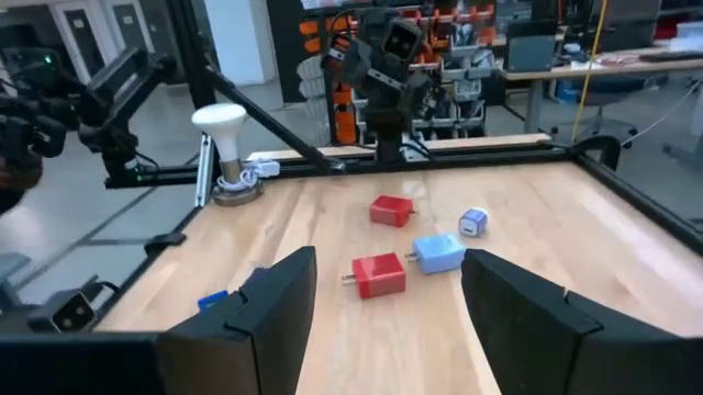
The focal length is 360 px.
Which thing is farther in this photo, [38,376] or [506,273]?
[506,273]

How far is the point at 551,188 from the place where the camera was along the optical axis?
0.613m

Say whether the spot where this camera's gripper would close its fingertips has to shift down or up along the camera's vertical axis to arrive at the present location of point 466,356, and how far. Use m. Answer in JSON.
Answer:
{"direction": "down", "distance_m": 0.129}

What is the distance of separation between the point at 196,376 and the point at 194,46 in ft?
2.394

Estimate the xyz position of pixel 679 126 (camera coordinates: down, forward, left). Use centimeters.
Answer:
(-63.2, 304.0, -280.1)

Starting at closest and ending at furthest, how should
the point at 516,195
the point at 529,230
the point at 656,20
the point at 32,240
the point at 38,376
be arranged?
the point at 38,376
the point at 529,230
the point at 516,195
the point at 32,240
the point at 656,20

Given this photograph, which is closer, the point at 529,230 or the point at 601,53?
the point at 529,230

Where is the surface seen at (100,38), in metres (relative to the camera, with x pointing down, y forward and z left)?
(-2.176, 4.758, 3.425)

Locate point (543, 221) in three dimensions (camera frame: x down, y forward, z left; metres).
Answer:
(0.031, 0.525, -0.280)

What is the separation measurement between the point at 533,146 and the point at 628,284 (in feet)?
1.378

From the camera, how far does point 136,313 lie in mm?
426

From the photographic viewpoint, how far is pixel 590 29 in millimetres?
2546

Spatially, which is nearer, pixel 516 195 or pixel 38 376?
pixel 38 376

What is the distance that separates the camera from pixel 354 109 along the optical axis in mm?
2650

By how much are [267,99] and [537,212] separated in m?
4.797

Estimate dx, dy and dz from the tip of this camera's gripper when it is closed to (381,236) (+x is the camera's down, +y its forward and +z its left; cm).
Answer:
(3.6, 42.1, -3.0)

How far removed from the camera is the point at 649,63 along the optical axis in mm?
2035

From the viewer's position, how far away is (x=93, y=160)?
3.904 meters

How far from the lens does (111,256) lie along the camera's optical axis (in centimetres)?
215.4

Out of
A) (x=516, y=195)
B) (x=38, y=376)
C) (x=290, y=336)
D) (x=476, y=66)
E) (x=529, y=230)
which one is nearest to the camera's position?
(x=38, y=376)

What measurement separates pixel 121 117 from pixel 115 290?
17.12 inches

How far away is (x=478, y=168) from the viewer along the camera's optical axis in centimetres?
71.4

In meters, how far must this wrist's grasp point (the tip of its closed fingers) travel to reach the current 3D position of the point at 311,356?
0.282

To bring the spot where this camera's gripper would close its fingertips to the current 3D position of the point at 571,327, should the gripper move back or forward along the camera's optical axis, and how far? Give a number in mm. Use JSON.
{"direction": "back", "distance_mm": 50}

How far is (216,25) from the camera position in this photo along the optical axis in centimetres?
488.3

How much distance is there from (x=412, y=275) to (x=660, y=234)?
0.340 m

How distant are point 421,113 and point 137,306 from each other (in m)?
0.468
